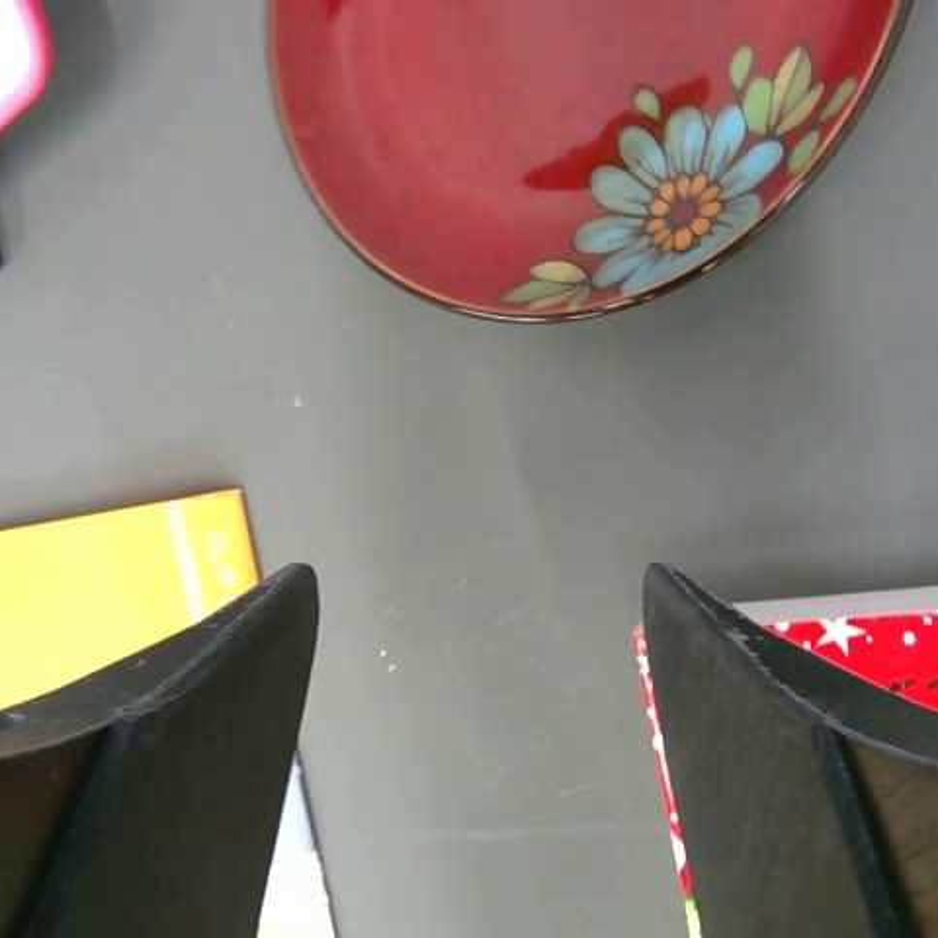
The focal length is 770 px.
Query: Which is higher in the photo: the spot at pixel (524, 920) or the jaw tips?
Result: the jaw tips
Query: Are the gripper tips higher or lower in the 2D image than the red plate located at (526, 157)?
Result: lower
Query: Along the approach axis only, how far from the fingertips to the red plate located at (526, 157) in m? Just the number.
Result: 0.103
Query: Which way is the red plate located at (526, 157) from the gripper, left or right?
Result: right
